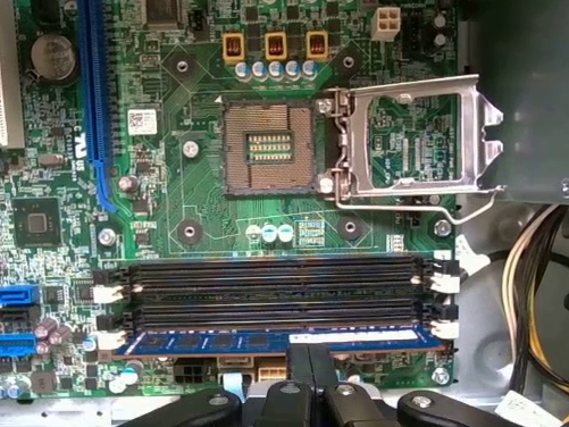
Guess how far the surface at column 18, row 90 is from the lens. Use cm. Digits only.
20.1
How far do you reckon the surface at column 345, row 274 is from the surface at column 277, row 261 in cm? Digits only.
3.2
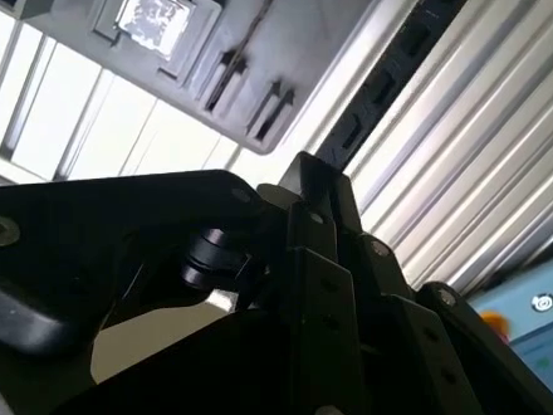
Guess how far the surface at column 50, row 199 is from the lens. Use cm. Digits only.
8.4
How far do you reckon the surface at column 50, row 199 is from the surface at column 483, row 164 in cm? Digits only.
32.1
